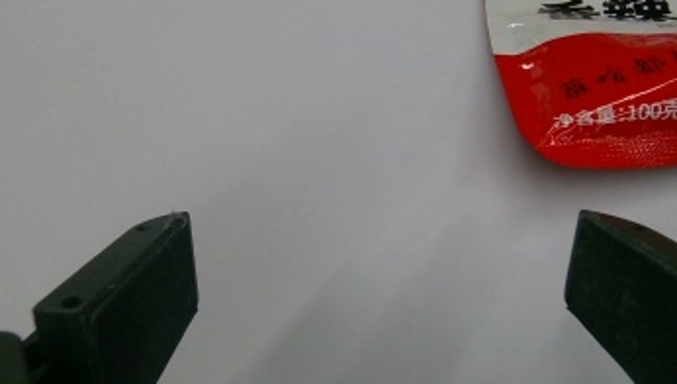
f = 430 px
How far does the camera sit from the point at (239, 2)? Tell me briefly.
I'd say 236 mm.
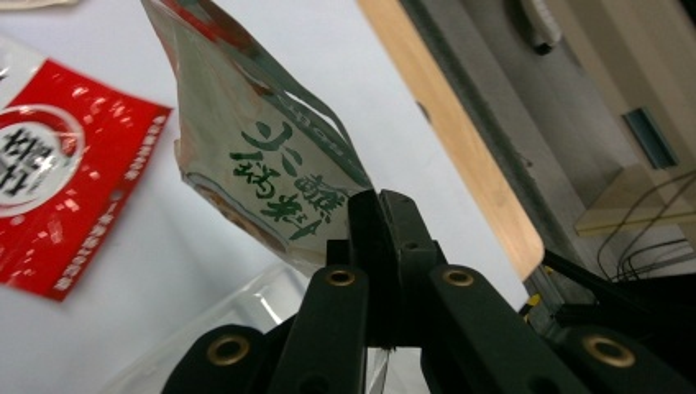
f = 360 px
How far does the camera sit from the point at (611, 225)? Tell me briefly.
I'd say 1304 mm.
